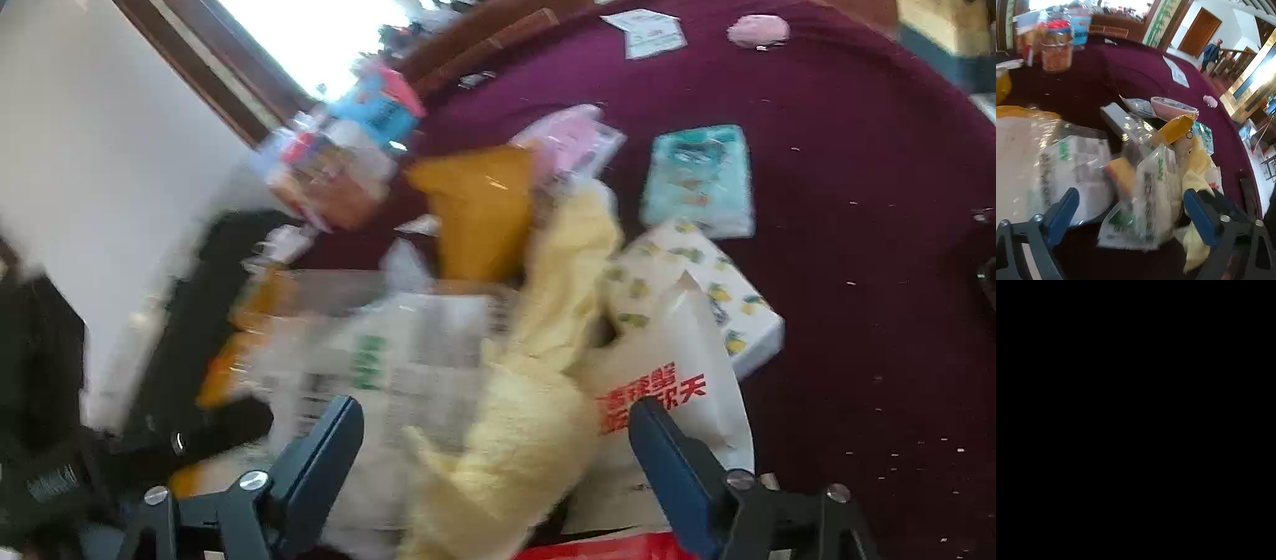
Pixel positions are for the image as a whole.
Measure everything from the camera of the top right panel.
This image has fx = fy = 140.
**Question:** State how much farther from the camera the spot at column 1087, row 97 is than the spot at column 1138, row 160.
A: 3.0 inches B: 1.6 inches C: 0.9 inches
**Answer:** A

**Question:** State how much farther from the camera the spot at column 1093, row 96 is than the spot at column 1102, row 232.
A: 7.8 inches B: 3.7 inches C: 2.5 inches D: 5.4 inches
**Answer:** D

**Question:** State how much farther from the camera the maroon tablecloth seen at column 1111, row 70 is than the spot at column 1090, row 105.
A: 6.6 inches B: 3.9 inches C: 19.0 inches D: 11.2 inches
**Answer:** B

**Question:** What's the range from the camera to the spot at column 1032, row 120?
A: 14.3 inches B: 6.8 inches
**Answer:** B

